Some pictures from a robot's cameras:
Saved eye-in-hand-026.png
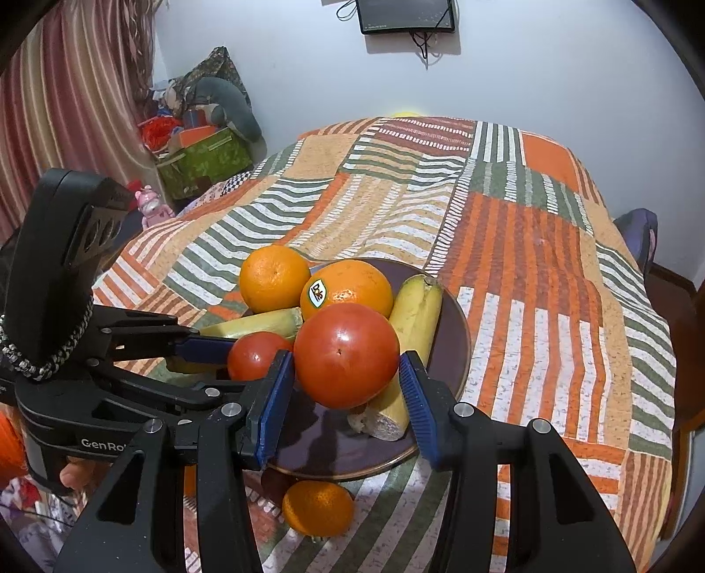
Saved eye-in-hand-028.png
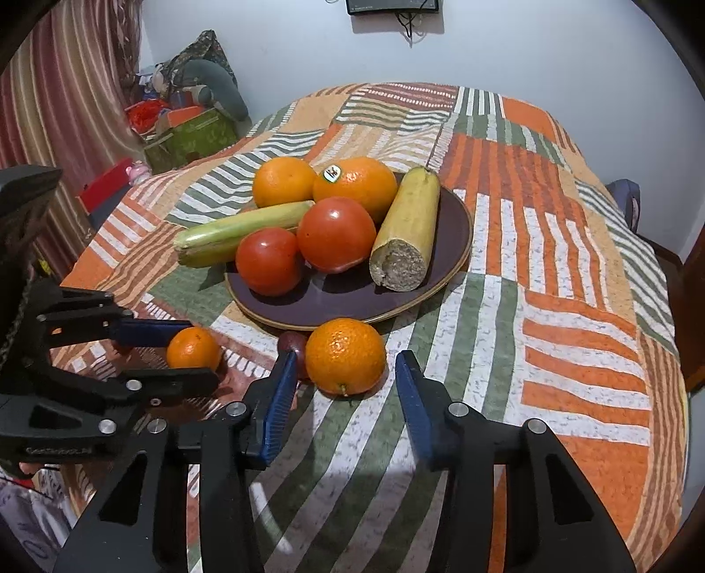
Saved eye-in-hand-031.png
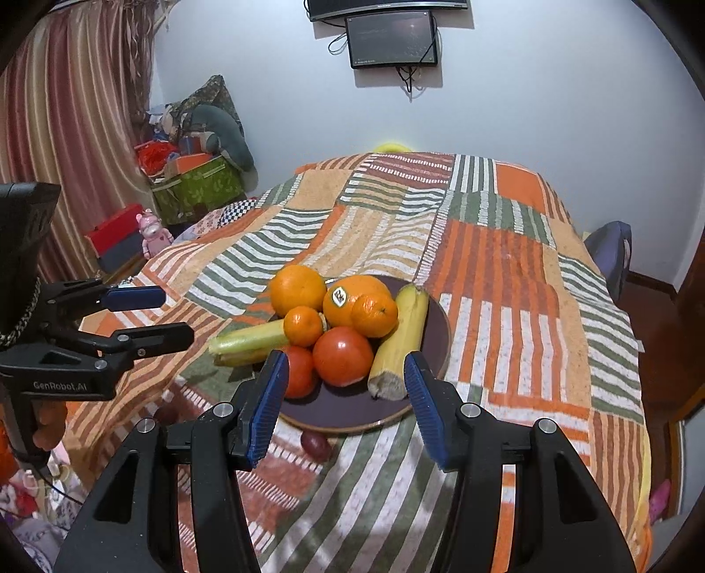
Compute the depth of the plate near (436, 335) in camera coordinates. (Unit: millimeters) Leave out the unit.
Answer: 238
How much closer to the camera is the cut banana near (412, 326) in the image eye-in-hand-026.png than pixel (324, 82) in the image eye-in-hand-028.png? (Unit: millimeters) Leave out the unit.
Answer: 908
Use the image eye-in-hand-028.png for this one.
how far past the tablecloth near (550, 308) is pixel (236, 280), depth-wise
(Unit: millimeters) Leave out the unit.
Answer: 52
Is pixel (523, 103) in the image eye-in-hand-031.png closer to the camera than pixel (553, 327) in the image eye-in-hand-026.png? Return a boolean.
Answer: false
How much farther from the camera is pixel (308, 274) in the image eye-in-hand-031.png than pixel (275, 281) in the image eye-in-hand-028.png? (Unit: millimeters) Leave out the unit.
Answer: 126
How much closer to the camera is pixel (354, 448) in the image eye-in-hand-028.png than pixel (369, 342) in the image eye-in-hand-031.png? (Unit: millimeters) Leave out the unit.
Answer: 119
